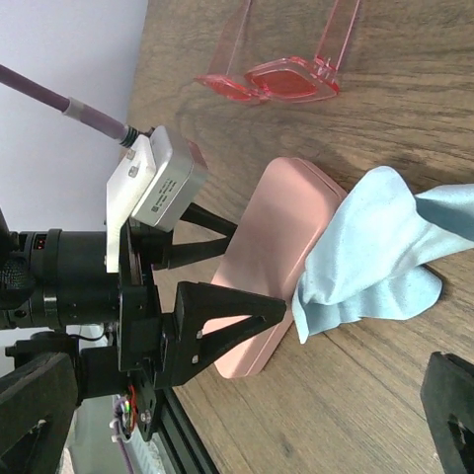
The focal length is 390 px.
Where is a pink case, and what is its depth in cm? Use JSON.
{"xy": [296, 199], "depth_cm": 23.1}
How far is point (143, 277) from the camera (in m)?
0.217
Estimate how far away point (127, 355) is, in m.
0.209
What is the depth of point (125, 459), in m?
0.510
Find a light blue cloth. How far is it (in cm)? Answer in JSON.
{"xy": [364, 272], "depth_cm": 20.3}
